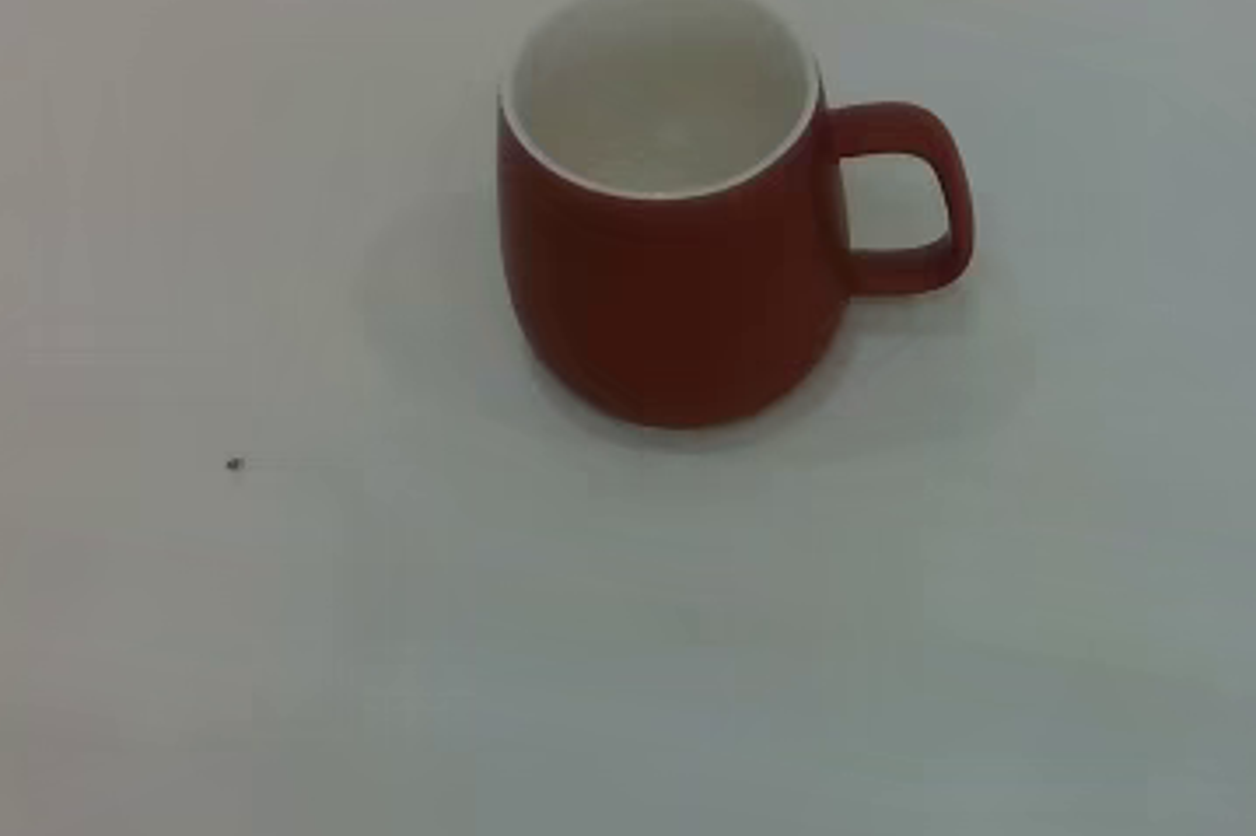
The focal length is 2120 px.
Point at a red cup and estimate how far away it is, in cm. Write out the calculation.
Pixel: (669, 218)
Edge pixels: (575, 0), (821, 361)
Apparent size = sqrt((821 - 575)**2 + (361 - 0)**2) = 437 px
True size ~ 10.8 cm
Depth = focal length * true size / apparent size = 2120 * 10.8 / 437 = 52.4 cm
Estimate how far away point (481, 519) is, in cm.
55.1
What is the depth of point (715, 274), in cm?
52.0
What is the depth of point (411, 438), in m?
0.562
